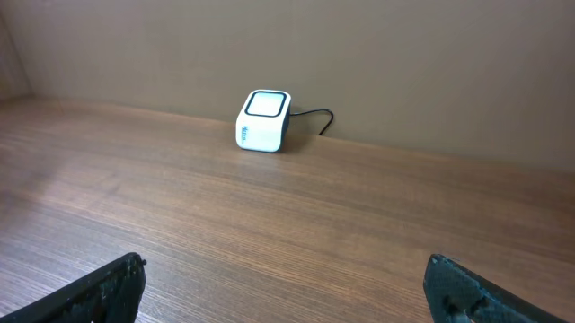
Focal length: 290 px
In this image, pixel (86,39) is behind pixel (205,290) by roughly 46.3 centimeters.
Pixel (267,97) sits 59.8 centimeters from the camera.
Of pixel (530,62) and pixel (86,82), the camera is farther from pixel (86,82).
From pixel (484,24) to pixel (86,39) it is 89.7 centimeters.
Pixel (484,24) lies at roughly 47.6 centimeters from the camera.
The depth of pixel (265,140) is 55.3 centimeters.
